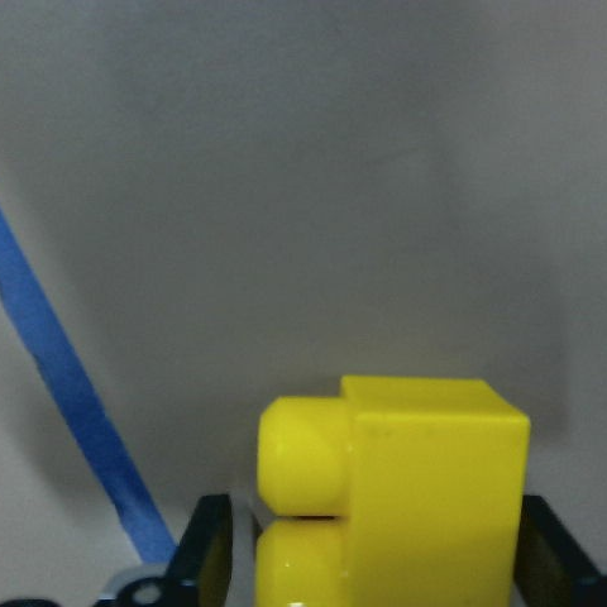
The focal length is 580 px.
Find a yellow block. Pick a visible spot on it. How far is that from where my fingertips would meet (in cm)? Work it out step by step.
Where the fingertips would meet: pixel (376, 515), depth ≈ 16.0 cm
Yellow block: pixel (416, 462), depth ≈ 12.7 cm
Ahead = object depth - fingertip depth = 12.7 - 16.0 = -3.3 cm
Right of the fingertips ≈ 0.6 cm
Down from the fingertips ≈ -2.4 cm
Total distance = √(ahead² + right² + down²) = √((-3.3)² + 0.6² + (-2.4)²) = 4.1 cm
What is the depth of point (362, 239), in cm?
14.7
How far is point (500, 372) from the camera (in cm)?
15.6
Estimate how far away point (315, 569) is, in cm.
13.2
